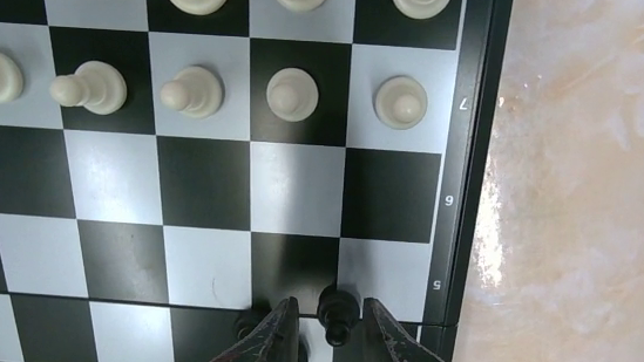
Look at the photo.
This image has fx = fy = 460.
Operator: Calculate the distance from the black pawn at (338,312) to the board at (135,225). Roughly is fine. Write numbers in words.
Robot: Eight centimetres
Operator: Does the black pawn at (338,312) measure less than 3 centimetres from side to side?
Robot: Yes
